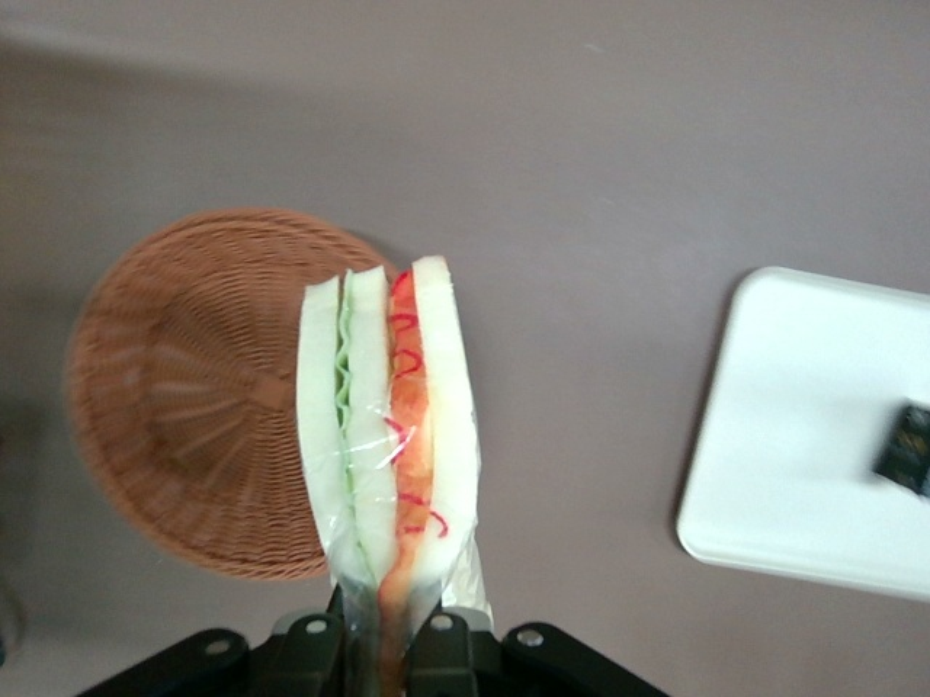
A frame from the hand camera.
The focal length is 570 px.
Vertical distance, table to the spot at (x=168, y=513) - 37 mm
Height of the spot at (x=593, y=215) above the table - 0 mm
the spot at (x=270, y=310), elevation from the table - 15 mm
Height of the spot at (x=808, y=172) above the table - 0 mm
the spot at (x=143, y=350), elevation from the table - 19 mm
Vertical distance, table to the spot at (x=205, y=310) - 15 mm
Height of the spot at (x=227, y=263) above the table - 18 mm
